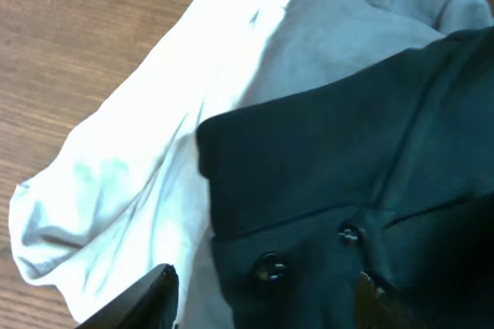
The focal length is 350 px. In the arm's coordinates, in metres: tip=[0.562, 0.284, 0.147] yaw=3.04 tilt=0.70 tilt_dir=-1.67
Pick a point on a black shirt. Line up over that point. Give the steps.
Black shirt: pixel (429, 169)
Spot straight below the gripper: (265, 269)
Offset right in the image ≈ 0.071 m
Offset up in the image ≈ 0.042 m
Image right, in the arm's axes = (cos(yaw), sin(yaw)) = (cos(3.04), sin(3.04)) = (-0.995, 0.101)
Image up, in the arm's axes = (-sin(yaw), cos(yaw)) = (-0.101, -0.995)
Move = offset right × image right + offset up × image up = 0.071 × (-0.995, 0.101) + 0.042 × (-0.101, -0.995) = (-0.075, -0.035) m
Target = tip + move = (0.562, 0.284) + (-0.075, -0.035) = (0.487, 0.249) m
Distance to move = √((-0.075)² + (-0.035)²) = 0.083 m
Lined up already (within 0.02 m)? 0.083 ≥ 0.02, so no
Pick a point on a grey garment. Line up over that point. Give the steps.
Grey garment: pixel (342, 39)
Spot straight below the gripper: (265, 269)
Offset right in the image ≈ 0.042 m
Offset up in the image ≈ 0.123 m
Image right, in the arm's axes = (cos(yaw), sin(yaw)) = (cos(3.04), sin(3.04)) = (-0.995, 0.101)
Image up, in the arm's axes = (-sin(yaw), cos(yaw)) = (-0.101, -0.995)
Move = offset right × image right + offset up × image up = 0.042 × (-0.995, 0.101) + 0.123 × (-0.101, -0.995) = (-0.054, -0.118) m
Target = tip + move = (0.562, 0.284) + (-0.054, -0.118) = (0.508, 0.166) m
Distance to move = √((-0.054)² + (-0.118)²) = 0.130 m
Lined up already (within 0.02 m)? 0.130 ≥ 0.02, so no
